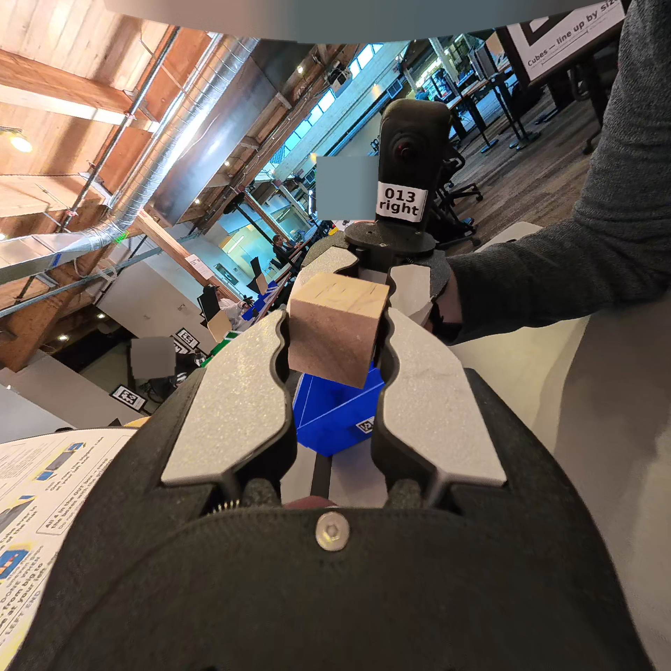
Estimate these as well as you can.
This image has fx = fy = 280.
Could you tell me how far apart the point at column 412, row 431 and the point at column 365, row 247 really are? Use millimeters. Roughly 168mm.
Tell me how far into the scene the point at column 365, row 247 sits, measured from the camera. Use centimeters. Roughly 21.2cm from the viewpoint.
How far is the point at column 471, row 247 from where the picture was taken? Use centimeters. 230.7cm from the camera.
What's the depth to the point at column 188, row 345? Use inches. Somewhere near 148.0in.
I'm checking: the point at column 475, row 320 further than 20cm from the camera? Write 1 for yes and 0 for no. 1
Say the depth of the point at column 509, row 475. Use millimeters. It's 61mm away.
